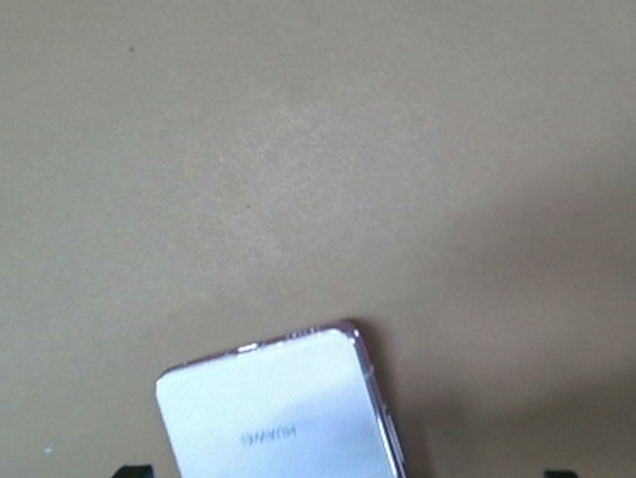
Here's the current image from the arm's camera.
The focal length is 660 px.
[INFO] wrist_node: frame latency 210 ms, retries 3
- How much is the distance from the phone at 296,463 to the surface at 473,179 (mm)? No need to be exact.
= 110
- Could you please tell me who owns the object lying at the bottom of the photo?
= I'm sorry, but the photo can't tell me who owns it.
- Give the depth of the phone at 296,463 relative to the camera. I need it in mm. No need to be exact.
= 218
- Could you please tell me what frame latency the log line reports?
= The log line reports a frame latency of 210 ms.
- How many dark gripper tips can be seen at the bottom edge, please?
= Two dark tips.
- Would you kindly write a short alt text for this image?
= A pale Huawei phone lies face down on a plain brownish surface, partly cut off by the bottom edge of the photo.
